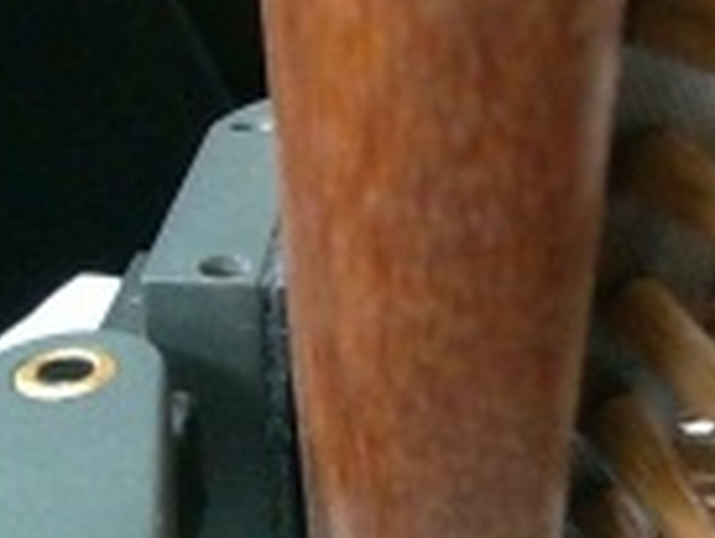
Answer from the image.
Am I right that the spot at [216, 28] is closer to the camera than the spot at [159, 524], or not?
no
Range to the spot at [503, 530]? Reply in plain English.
From the viewpoint of this photo, the spot at [503, 530] is 2.7 inches away.
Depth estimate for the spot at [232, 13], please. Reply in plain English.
The z-distance from the camera to the spot at [232, 13] is 53.1 inches.
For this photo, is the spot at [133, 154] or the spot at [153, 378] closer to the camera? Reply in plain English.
Between the spot at [133, 154] and the spot at [153, 378], the lens is nearest to the spot at [153, 378].
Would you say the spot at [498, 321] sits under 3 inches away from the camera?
yes
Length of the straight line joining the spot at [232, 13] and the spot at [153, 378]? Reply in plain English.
As the crow flies, the spot at [232, 13] to the spot at [153, 378] is 51.7 inches.
